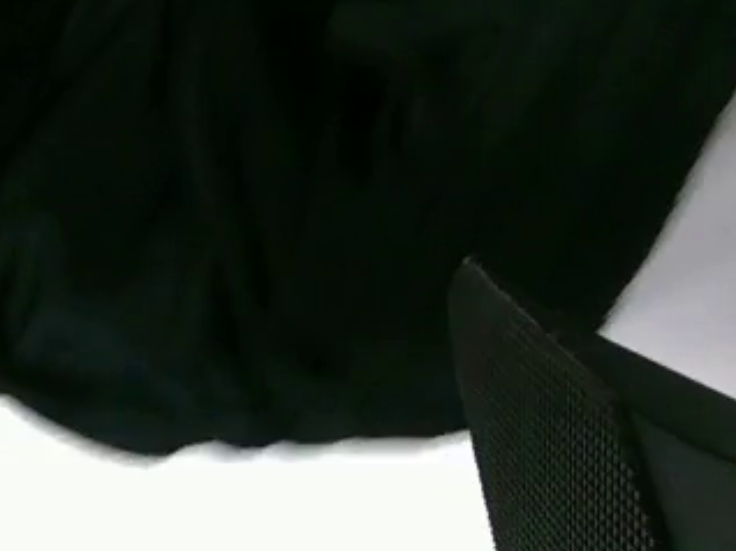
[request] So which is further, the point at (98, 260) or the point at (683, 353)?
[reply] The point at (683, 353)
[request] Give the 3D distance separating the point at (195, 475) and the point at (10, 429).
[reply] 6.9 centimetres
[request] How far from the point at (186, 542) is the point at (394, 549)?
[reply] 7.2 centimetres
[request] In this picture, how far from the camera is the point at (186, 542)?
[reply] 32.4 centimetres
